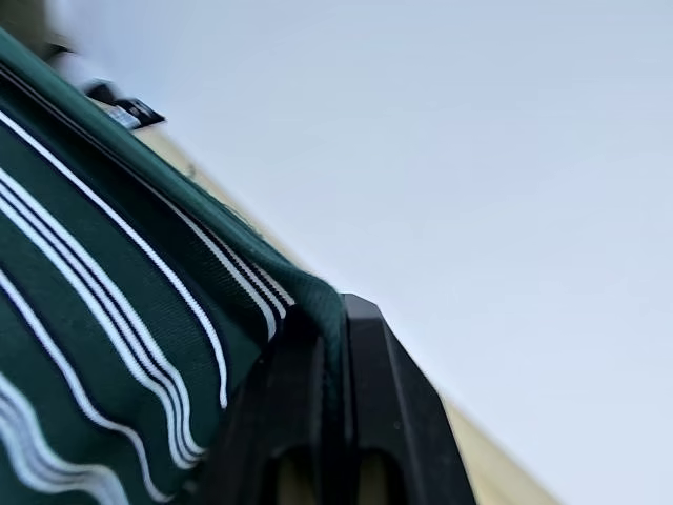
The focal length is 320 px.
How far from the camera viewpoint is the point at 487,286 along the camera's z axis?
1.862ft

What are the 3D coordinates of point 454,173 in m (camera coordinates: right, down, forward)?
(0.208, -0.175, 0.566)

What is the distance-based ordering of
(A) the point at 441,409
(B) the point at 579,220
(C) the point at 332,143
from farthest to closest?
(C) the point at 332,143
(B) the point at 579,220
(A) the point at 441,409

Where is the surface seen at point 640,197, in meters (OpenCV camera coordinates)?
(0.447, -0.110, 0.466)

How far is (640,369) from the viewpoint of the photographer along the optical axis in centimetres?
48.8

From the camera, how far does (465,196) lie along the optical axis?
0.56m

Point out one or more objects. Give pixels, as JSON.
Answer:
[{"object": "T-shirt", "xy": [96, 316]}]

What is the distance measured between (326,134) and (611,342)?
2.032ft

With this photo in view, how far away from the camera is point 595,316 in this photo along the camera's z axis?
0.51m

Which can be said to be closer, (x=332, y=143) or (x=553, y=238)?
(x=553, y=238)

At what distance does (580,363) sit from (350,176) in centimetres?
52.1

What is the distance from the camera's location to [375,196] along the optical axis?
2.072 feet

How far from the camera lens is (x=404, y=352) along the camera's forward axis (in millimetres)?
67

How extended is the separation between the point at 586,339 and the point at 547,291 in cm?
9.4

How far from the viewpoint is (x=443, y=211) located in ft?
1.91

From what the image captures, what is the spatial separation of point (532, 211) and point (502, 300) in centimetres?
15.6

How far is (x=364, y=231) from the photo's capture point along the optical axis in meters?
0.65

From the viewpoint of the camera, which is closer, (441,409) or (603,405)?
(441,409)
